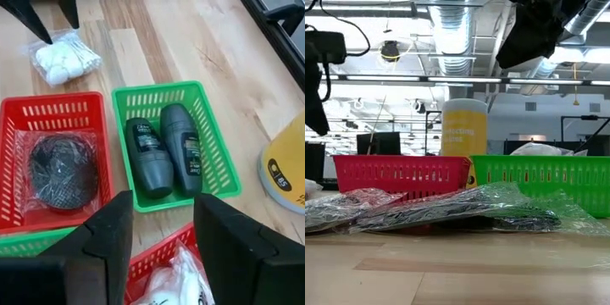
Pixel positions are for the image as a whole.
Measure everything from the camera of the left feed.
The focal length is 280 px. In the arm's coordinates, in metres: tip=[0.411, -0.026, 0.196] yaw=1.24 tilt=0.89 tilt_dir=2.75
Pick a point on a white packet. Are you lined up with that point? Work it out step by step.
White packet: at (176, 284)
Going straight down, the gripper lands at: (135, 262)
Error right in the image ~ 0.029 m
Error up in the image ~ -0.020 m
Image right, in the arm's axes = (cos(yaw), sin(yaw)) = (cos(1.24), sin(1.24)) = (0.325, 0.946)
Image up, in the arm's axes = (-sin(yaw), cos(yaw)) = (-0.946, 0.325)
Move = error right * image right + error up * image up = 0.029 * (0.325, 0.946) + (-0.020) * (-0.946, 0.325) = (0.028, 0.021) m
New position = tip + move = (0.411, -0.026) + (0.028, 0.021) = (0.439, -0.005) m
Length of the move = sqrt(0.028**2 + 0.021**2) = 0.035 m
Lined up (within 0.02 m)? 0.035 >= 0.02, so no
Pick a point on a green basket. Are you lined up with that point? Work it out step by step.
Green basket: at (213, 147)
Going straight down, the gripper lands at: (135, 262)
Error right in the image ~ 0.091 m
Error up in the image ~ 0.127 m
Image right, in the arm's axes = (cos(yaw), sin(yaw)) = (cos(1.24), sin(1.24)) = (0.325, 0.946)
Image up, in the arm's axes = (-sin(yaw), cos(yaw)) = (-0.946, 0.325)
Move = error right * image right + error up * image up = 0.091 * (0.325, 0.946) + 0.127 * (-0.946, 0.325) = (-0.091, 0.127) m
New position = tip + move = (0.411, -0.026) + (-0.091, 0.127) = (0.320, 0.101) m
Length of the move = sqrt((-0.091)**2 + 0.127**2) = 0.156 m
Lined up (within 0.02 m)? 0.156 >= 0.02, so no
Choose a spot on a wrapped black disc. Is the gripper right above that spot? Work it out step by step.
Wrapped black disc: at (63, 172)
Going straight down, the gripper lands at: (135, 262)
Error right in the image ~ -0.080 m
Error up in the image ~ 0.096 m
Image right, in the arm's axes = (cos(yaw), sin(yaw)) = (cos(1.24), sin(1.24)) = (0.325, 0.946)
Image up, in the arm's axes = (-sin(yaw), cos(yaw)) = (-0.946, 0.325)
Move = error right * image right + error up * image up = -0.080 * (0.325, 0.946) + 0.096 * (-0.946, 0.325) = (-0.117, -0.044) m
New position = tip + move = (0.411, -0.026) + (-0.117, -0.044) = (0.294, -0.070) m
Length of the move = sqrt((-0.117)**2 + (-0.044)**2) = 0.125 m
Lined up (within 0.02 m)? 0.125 >= 0.02, so no
